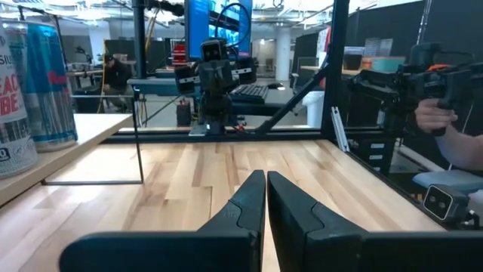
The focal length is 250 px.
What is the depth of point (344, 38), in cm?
71.3
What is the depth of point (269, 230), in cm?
37.5
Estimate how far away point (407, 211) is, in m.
0.42
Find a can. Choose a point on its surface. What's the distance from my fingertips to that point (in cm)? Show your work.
Where the fingertips would meet: at (266, 181), depth ≈ 11.0 cm
Can: at (32, 37), depth ≈ 24.7 cm
Ahead = object depth - fingertip depth = 24.7 - 11.0 = 13.7 cm
Right of the fingertips ≈ -22.5 cm
Down from the fingertips ≈ -12.2 cm
Distance = √(ahead² + right² + down²) = √(13.7² + (-22.5)² + (-12.2)²) = 29.0 cm
